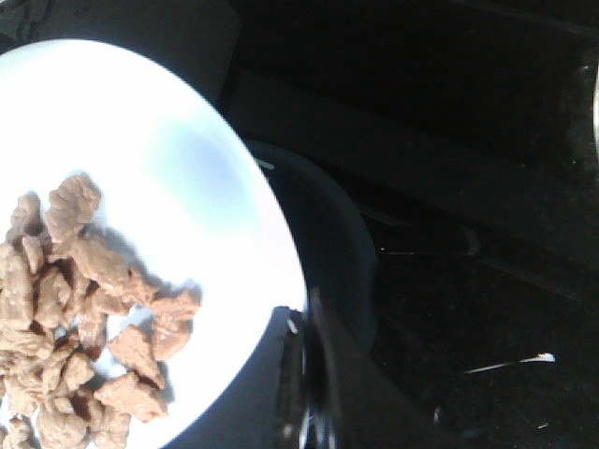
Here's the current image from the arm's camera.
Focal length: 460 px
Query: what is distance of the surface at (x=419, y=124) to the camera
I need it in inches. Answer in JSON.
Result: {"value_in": 7.3}
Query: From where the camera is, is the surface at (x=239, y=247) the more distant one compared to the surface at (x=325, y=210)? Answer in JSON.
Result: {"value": false}
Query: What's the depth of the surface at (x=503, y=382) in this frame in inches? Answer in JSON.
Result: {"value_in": 6.9}
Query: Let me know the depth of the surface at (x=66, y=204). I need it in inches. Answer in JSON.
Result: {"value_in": 6.4}
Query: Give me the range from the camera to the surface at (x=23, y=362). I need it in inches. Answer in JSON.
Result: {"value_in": 6.0}
